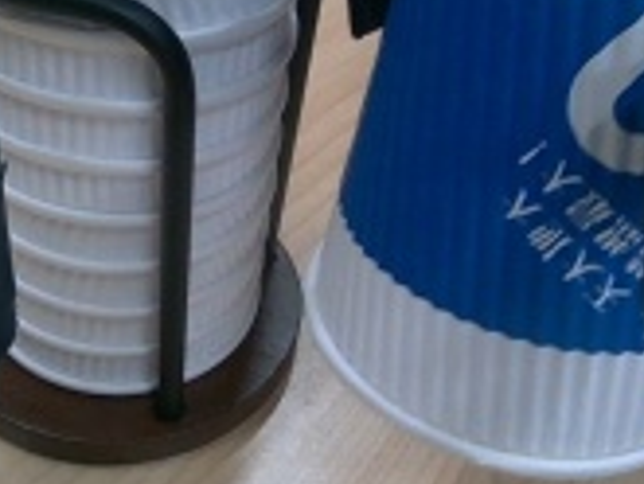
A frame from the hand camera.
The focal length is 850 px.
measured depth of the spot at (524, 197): 12.0 cm
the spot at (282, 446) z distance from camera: 23.4 cm
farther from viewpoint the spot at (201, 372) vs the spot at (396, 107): The spot at (201, 372)
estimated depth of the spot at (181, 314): 19.7 cm
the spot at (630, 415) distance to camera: 13.4 cm
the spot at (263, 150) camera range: 20.0 cm
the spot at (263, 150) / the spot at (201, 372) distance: 6.9 cm
